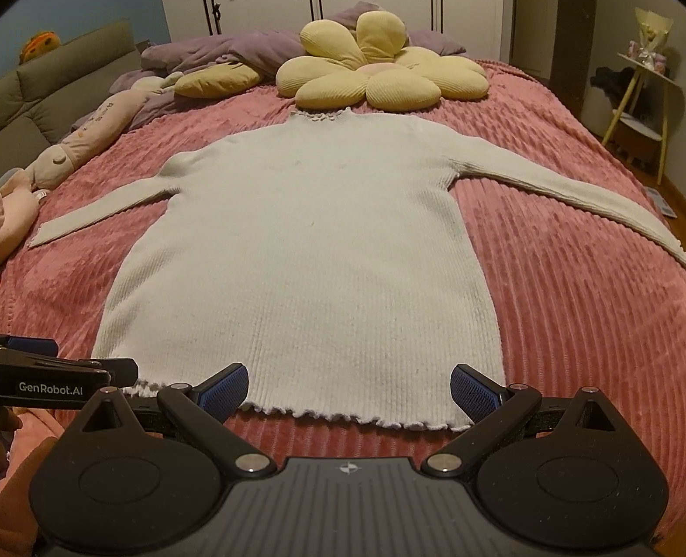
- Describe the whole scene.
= A cream ribbed long-sleeved top with a wavy hem is spread flat on a bed with a pink, ridged cover. Behind it are a yellow flower-shaped cushion, rumpled purple bedding and a padded green-grey headboard, with plush toys along the left side and a small table at the right. Two dark gripper fingers with blue pads reach in from the bottom of the view.
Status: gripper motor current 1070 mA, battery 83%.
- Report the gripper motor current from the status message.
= 1070 mA
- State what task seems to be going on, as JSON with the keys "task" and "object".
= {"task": "folding or handling laid-out clothing", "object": "cream long-sleeved top"}
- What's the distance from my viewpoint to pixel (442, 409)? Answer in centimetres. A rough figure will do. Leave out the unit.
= 21
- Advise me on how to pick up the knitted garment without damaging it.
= Grip it gently by a thick fold of fabric and lift slowly so the knit doesn't stretch or snag.
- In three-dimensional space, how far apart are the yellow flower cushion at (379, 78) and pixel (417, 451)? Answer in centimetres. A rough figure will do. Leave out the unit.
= 68
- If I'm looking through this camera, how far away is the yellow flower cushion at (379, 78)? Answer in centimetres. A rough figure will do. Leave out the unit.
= 60
